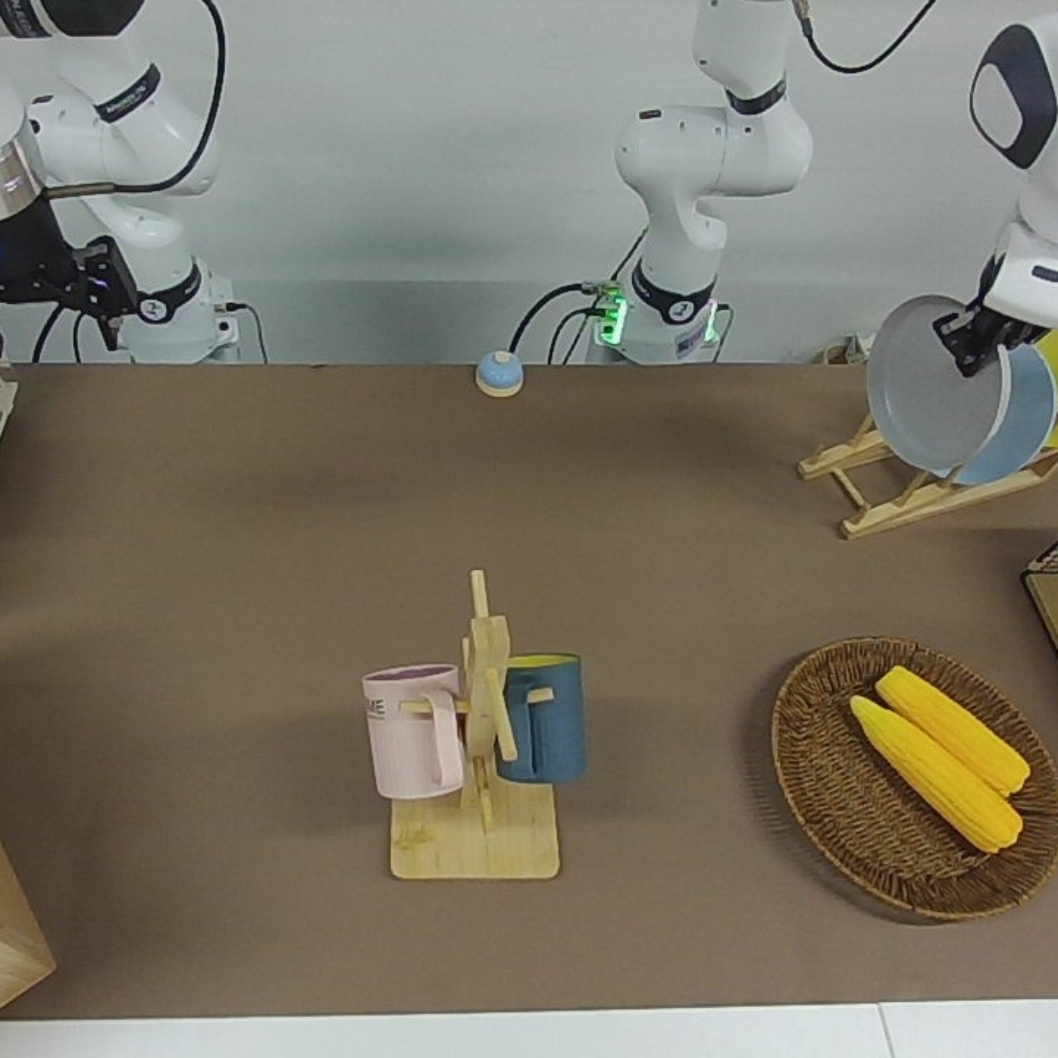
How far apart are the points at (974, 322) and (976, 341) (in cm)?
6.4
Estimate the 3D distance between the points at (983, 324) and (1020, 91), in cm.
21.8
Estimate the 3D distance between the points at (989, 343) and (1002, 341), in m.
0.032
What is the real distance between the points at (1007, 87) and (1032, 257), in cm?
13.0
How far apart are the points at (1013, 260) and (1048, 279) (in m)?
0.030
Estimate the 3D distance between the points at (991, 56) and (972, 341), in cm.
27.5
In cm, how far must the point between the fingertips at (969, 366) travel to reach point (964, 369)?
2.0
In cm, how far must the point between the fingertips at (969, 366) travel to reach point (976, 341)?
5.1
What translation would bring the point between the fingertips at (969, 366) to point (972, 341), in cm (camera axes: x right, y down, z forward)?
-2.4, -1.6, -4.5
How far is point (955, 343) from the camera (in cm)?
83.5
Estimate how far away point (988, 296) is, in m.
0.723
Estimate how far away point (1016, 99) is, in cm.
66.6
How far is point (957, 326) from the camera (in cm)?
82.7
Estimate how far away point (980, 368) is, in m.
0.904
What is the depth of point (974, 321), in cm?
81.5
